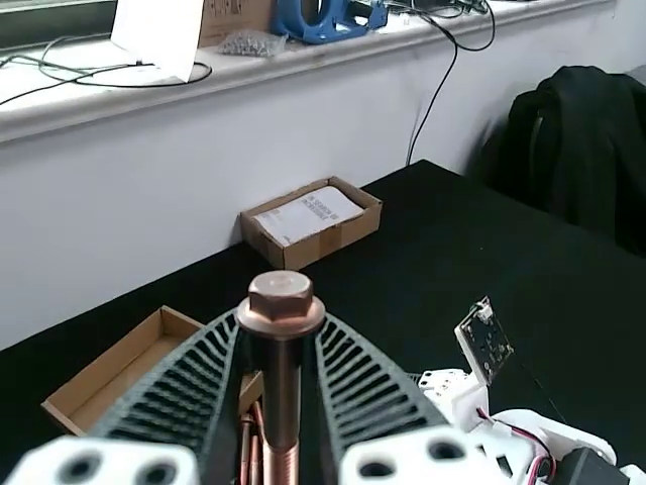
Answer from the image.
(1) If I'm looking through this camera, how far away is the surface at (84, 33)? Roughly is fine. Tell me briefly.
Solution: 0.63 m or so.
(2) Looking at this photo, is the surface at (255, 109) farther from the camera than the surface at (588, 138)?
Solution: No.
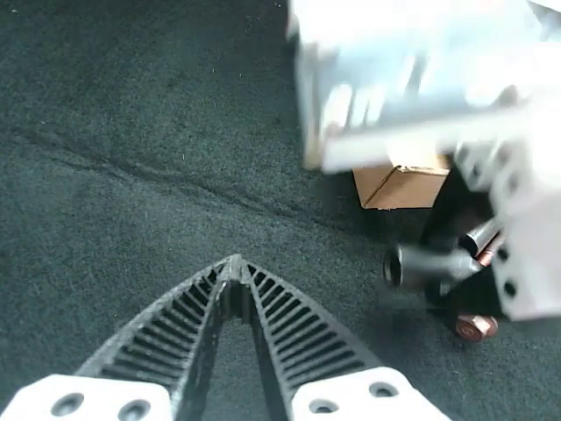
(3) If I'm looking through this camera, how far away is the surface at (257, 274)? Roughly is fine. Tell me briefly.
Solution: 0.12 m or so.
(4) Looking at this photo, is the surface at (207, 325) farther from the camera than the surface at (313, 262)?
Solution: No.
